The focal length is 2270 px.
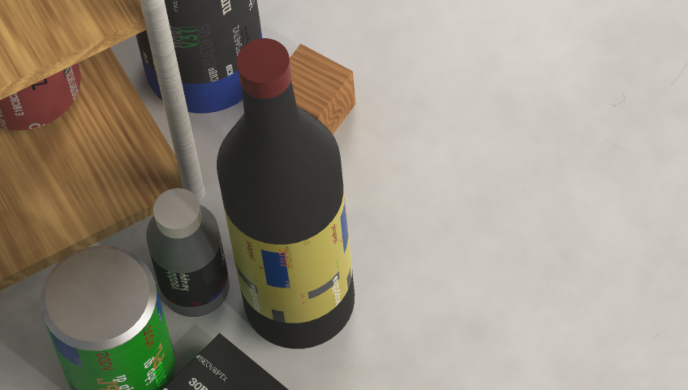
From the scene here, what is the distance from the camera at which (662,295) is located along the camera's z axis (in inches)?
60.51

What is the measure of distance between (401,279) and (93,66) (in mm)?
277

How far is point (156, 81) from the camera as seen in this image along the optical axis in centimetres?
161.3

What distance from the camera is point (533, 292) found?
1.543 m

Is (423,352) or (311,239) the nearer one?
(311,239)

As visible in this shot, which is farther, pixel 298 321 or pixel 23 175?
pixel 23 175

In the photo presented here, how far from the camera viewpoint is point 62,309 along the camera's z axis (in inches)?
56.34

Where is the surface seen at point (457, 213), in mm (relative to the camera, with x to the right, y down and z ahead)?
(79, 13, 1576)

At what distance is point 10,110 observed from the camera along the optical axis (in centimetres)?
158.1

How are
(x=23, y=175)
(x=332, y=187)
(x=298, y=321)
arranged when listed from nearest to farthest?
(x=332, y=187) → (x=298, y=321) → (x=23, y=175)

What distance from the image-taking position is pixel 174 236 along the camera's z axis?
1.465m

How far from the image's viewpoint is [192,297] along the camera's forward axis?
1.522 metres

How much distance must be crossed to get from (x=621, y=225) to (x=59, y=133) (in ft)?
1.312

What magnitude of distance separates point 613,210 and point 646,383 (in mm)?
131

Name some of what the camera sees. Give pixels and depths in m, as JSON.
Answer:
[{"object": "bottle", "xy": [285, 208], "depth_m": 1.366}]

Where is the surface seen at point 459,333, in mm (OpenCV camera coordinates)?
(78, 93, 1531)

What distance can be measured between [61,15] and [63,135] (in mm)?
221

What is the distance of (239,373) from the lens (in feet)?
4.901
